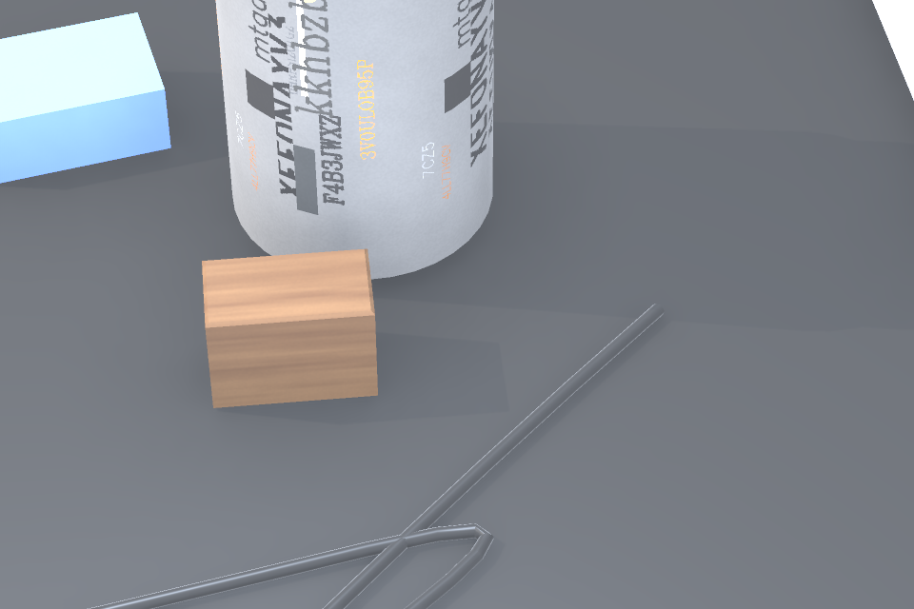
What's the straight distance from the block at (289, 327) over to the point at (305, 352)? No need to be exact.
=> 10 mm.
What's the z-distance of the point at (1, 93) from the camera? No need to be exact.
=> 722 mm.
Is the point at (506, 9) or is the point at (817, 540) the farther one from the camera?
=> The point at (506, 9).
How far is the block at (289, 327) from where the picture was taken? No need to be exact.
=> 652 mm.
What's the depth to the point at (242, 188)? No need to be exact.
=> 695 mm.
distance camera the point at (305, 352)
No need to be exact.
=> 658 mm.
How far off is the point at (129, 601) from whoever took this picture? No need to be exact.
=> 623 mm.
